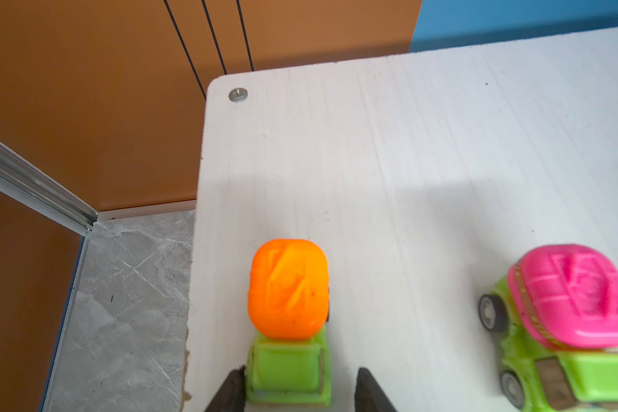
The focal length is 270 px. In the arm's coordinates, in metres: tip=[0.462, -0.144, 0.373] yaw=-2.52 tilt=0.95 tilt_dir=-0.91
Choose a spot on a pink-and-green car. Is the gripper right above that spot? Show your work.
Pink-and-green car: pixel (560, 310)
Where the gripper would land: (297, 386)
Offset right in the picture ≈ 0.076 m
Offset up in the picture ≈ 0.017 m
Picture right, in the arm's axes = (cos(yaw), sin(yaw)) = (cos(-2.52), sin(-2.52)) = (-0.813, -0.582)
Picture up, in the arm's axes = (-sin(yaw), cos(yaw)) = (0.582, -0.813)
Move = offset right × picture right + offset up × picture up = 0.076 × (-0.813, -0.582) + 0.017 × (0.582, -0.813) = (-0.052, -0.058) m
Target = tip + move = (0.462, -0.144) + (-0.052, -0.058) = (0.410, -0.202) m
Distance to move = √((-0.052)² + (-0.058)²) = 0.078 m
Lined up (within 0.02 m)? 0.078 ≥ 0.02, so no
